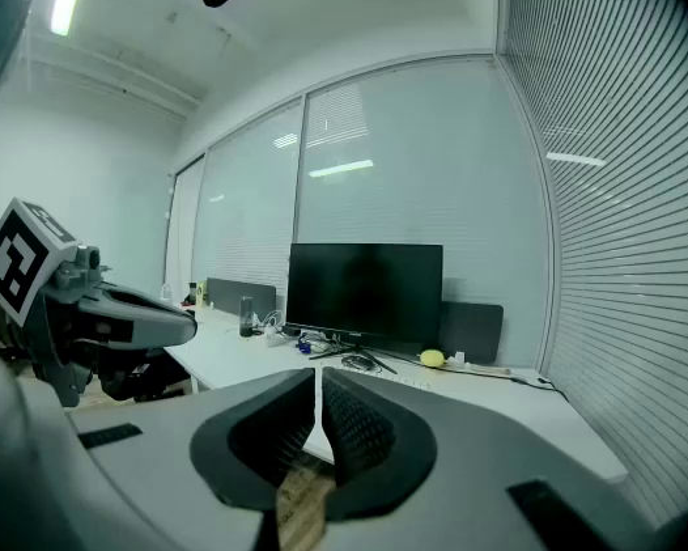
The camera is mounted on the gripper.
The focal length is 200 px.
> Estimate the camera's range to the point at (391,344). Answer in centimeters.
84.3
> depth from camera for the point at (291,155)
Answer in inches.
46.1
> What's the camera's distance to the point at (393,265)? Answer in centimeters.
75.8
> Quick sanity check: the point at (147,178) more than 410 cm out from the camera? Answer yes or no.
no
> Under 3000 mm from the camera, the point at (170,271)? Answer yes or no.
yes
